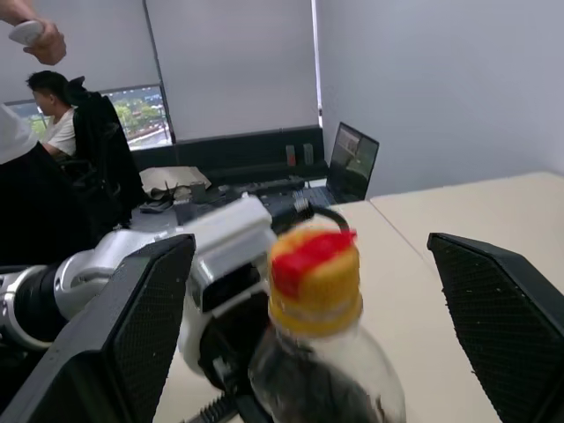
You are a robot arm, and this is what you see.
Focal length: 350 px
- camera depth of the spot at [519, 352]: 66 millimetres
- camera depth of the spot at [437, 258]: 97 millimetres
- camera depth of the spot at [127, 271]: 73 millimetres
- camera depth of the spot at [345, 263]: 94 millimetres
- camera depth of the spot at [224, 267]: 138 millimetres
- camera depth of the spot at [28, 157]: 833 millimetres
